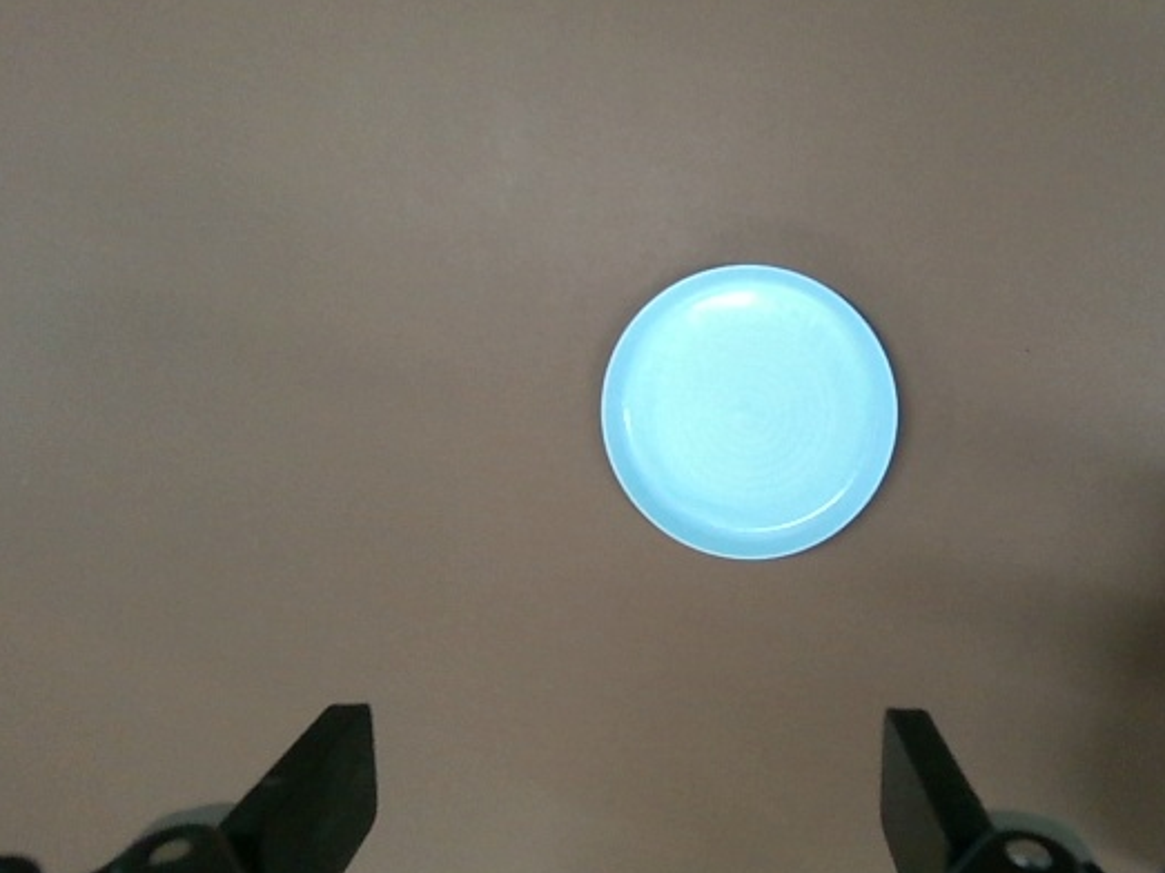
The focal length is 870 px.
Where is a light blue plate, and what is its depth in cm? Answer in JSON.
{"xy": [751, 397], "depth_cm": 54.9}
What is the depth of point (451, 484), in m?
0.60
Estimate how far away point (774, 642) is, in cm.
57.4
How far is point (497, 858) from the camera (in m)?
0.63
